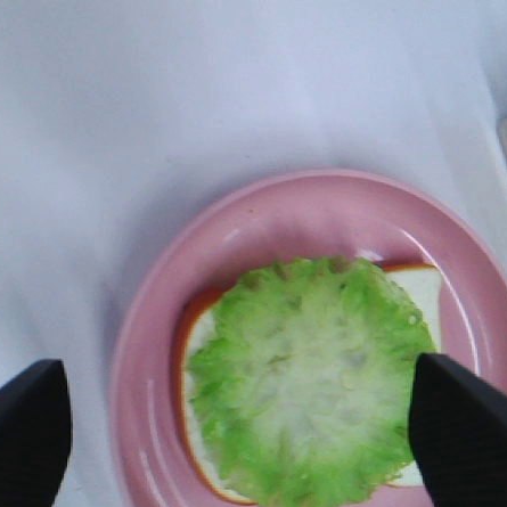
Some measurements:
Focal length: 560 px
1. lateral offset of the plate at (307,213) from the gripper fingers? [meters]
0.035 m right, approximately.
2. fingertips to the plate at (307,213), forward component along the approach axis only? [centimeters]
15.6 cm.
